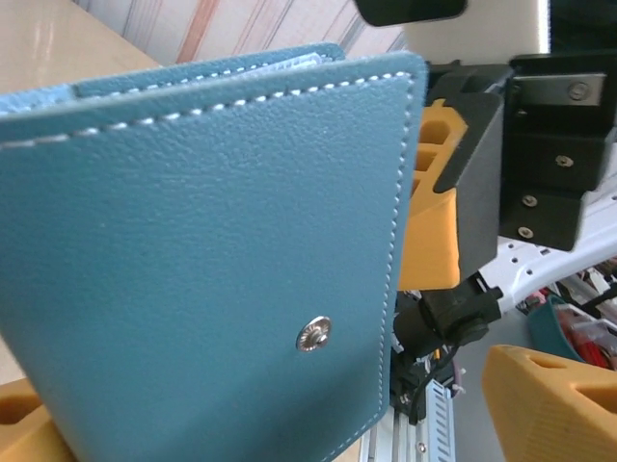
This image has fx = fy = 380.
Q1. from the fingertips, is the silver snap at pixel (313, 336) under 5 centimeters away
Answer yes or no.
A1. Yes

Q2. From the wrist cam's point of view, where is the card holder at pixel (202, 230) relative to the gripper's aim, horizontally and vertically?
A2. I'd say 1.6 centimeters left and 4.8 centimeters up.

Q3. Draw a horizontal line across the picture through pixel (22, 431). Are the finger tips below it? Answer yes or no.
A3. No.

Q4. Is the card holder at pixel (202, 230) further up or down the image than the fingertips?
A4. In the image, the card holder at pixel (202, 230) appears further up.

